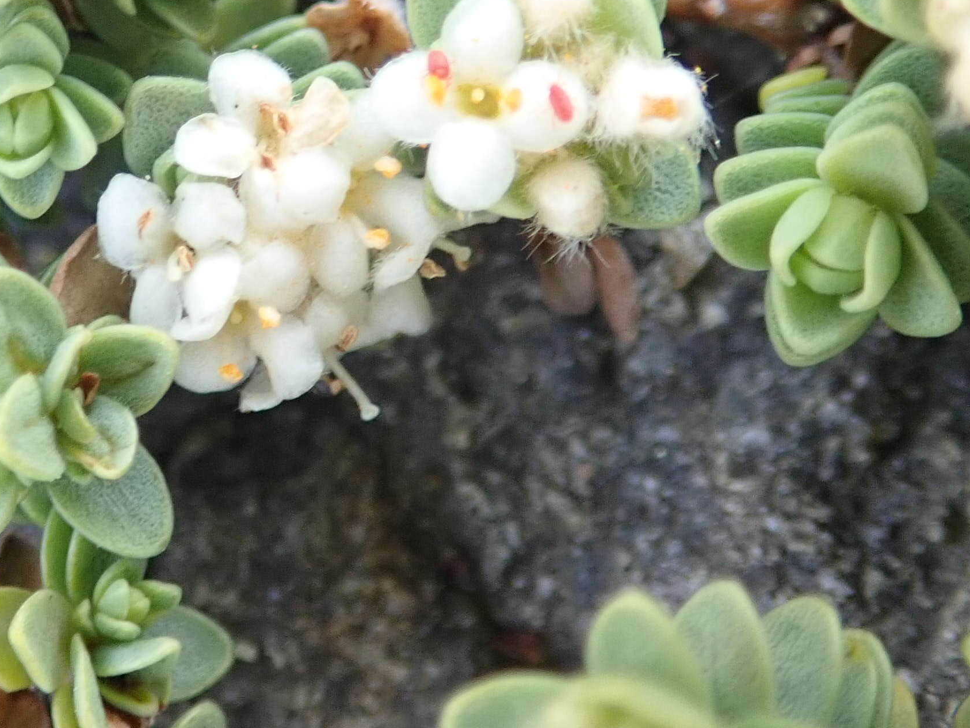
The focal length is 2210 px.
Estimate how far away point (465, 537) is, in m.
0.072
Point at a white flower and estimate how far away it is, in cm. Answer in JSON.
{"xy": [462, 101], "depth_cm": 5.7}
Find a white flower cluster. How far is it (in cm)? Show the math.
Position in the image: (343, 186)
Edge pixels: (131, 311), (656, 57)
Span in the image = √((656 - 131)² + (311 - 57)²) = 583 px
Real span ≈ 1.5 cm
Depth = focal length · real span / span in the image = 2210 · 1.5 / 583 = 5.7 cm
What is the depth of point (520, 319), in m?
0.072
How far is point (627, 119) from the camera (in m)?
0.055
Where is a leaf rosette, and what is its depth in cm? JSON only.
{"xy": [18, 405], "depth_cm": 5.5}
